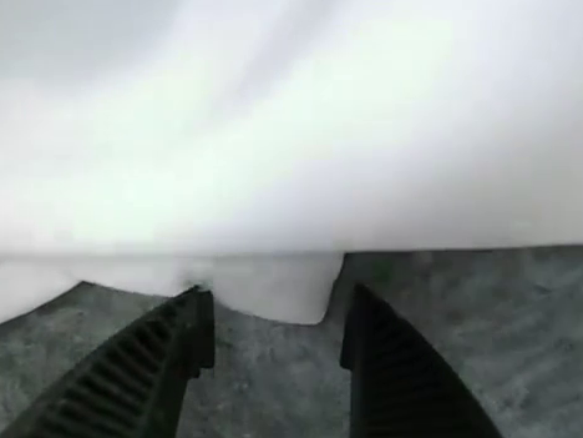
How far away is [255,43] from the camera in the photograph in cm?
10.8

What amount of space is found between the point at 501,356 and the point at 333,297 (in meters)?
0.043

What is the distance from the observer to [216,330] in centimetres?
13.4

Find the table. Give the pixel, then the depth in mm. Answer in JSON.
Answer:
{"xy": [552, 353], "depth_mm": 136}

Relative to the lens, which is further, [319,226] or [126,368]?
[319,226]

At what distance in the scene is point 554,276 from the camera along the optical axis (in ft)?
0.416

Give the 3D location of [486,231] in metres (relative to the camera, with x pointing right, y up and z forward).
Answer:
(0.041, -0.003, 0.124)

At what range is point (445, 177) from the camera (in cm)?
12.0

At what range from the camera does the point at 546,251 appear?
0.125m

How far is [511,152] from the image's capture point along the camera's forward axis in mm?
118

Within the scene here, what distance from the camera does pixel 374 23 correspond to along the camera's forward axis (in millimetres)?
107

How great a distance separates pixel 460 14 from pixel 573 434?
0.353 ft

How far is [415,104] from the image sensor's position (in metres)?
0.114

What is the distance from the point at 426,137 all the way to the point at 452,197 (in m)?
0.014

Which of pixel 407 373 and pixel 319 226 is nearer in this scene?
pixel 407 373

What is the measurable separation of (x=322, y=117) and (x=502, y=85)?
35 millimetres

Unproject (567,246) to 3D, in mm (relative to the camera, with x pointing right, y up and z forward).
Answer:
(58, -6, 125)
